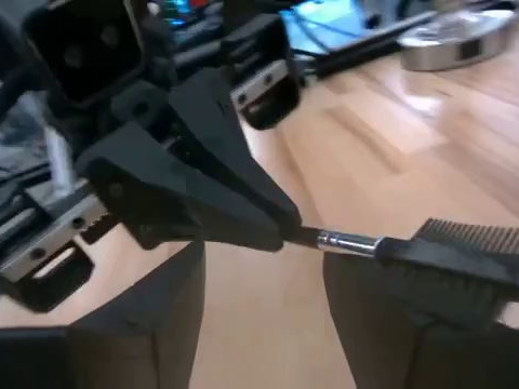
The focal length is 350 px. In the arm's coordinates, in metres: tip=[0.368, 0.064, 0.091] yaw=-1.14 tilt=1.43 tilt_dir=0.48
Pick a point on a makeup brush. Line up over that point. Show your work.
Makeup brush: pixel (454, 256)
Where the gripper would land: below the image
Offset right in the image ≈ 0.049 m
Offset up in the image ≈ -0.013 m (as if seen from straight overhead; perspective puts the point's pixel above the landing spot)
Image right, in the arm's axes = (cos(yaw), sin(yaw)) = (cos(-1.14), sin(-1.14)) = (0.418, -0.909)
Image up, in the arm's axes = (-sin(yaw), cos(yaw)) = (0.909, 0.418)
Move = offset right × image right + offset up × image up = 0.049 × (0.418, -0.909) + (-0.013) × (0.909, 0.418) = (0.009, -0.050) m
New position = tip + move = (0.368, 0.064) + (0.009, -0.050) = (0.377, 0.014) m
Length of the move = √(0.009² + (-0.050)²) = 0.051 m
Lined up already (within 0.02 m)? 0.051 ≥ 0.02, so no
